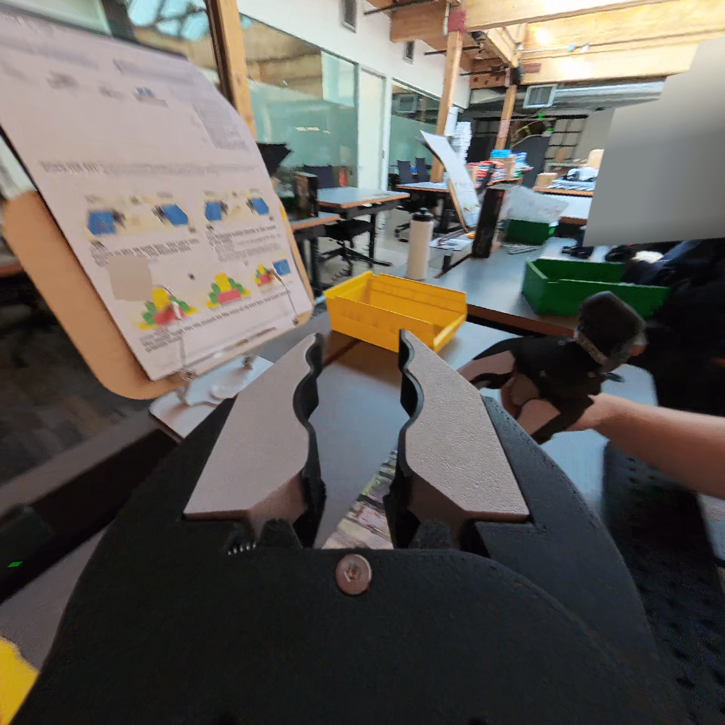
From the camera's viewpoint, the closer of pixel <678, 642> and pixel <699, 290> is pixel <678, 642>.
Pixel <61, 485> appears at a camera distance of 41.2 centimetres.
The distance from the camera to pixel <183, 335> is 39.4 centimetres.
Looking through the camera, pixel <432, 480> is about 6.9 centimetres away.
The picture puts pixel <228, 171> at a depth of 43.5 centimetres.
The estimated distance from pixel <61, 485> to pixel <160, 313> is 27.8 centimetres.
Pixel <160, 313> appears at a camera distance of 37.8 centimetres.
